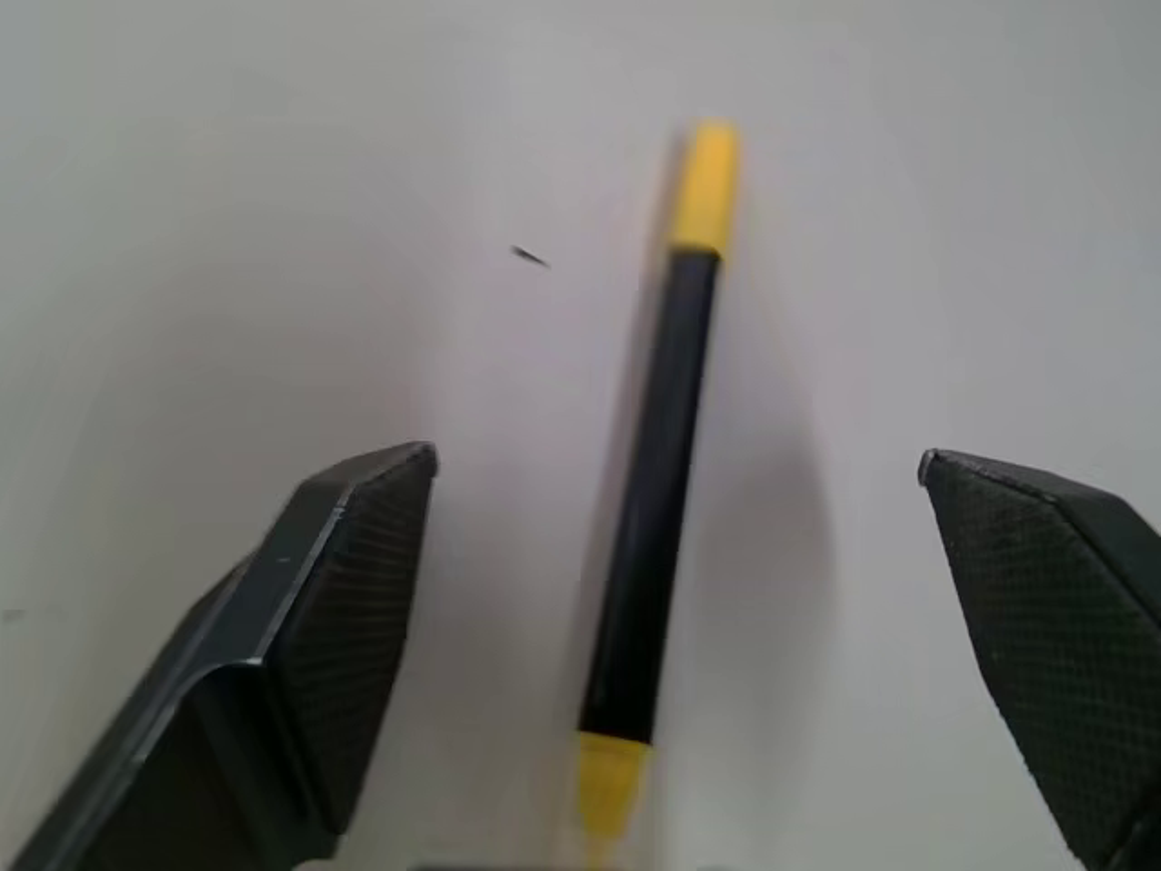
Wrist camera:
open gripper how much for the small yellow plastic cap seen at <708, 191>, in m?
0.010 m.
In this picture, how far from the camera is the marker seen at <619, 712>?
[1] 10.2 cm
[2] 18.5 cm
[1] 10.2 cm
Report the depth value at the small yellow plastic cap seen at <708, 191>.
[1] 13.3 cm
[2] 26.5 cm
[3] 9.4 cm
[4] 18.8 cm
[1] 13.3 cm
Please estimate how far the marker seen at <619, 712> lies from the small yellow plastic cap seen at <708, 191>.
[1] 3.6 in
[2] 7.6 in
[1] 3.6 in
